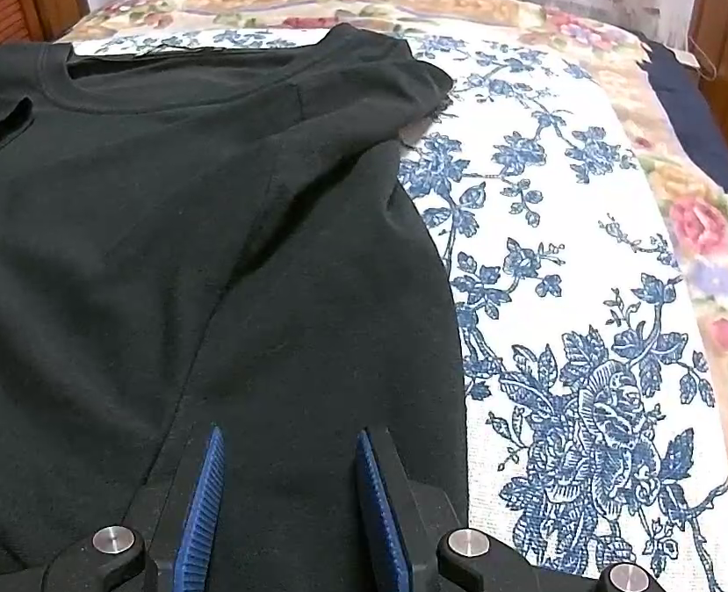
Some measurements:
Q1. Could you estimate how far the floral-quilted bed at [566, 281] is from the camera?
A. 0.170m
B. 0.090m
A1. A. 0.170m

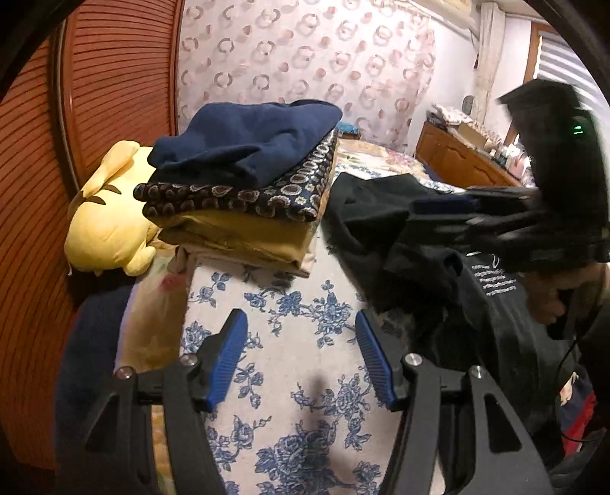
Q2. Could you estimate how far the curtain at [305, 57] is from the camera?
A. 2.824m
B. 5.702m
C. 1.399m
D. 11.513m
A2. C. 1.399m

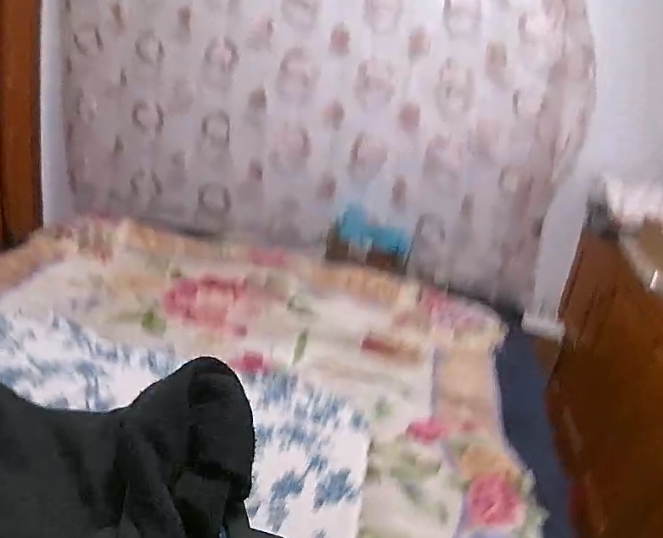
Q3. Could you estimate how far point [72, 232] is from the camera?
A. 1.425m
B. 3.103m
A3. A. 1.425m

